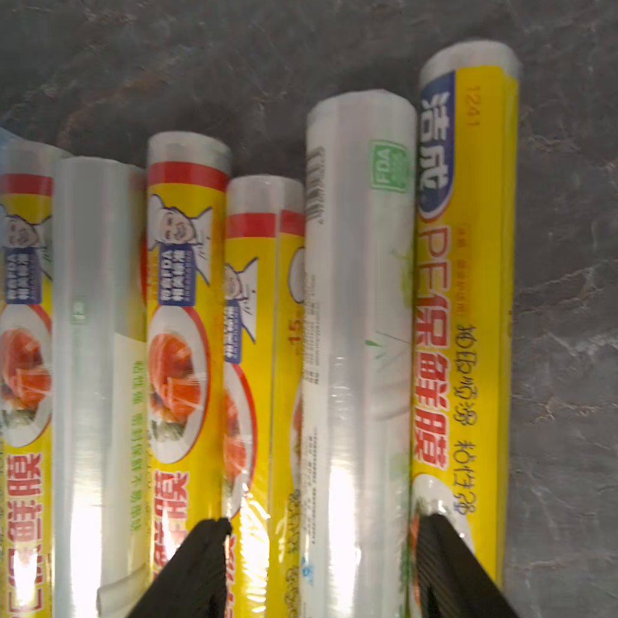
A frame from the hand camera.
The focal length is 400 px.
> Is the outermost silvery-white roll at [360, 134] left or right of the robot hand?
Right
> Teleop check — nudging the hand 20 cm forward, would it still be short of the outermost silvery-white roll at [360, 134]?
Nope
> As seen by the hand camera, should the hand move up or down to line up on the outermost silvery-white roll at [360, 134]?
Up
